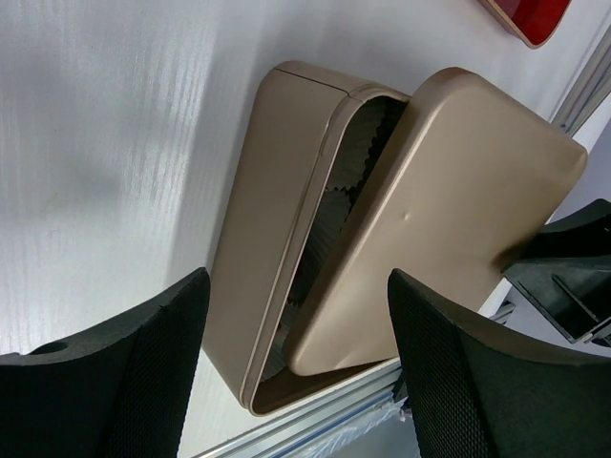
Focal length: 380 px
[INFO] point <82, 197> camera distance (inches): 5.8
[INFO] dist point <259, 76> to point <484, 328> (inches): 5.6
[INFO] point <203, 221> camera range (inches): 7.5
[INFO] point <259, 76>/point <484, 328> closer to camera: point <484, 328>
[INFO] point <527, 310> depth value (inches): 30.3
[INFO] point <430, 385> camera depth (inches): 4.0
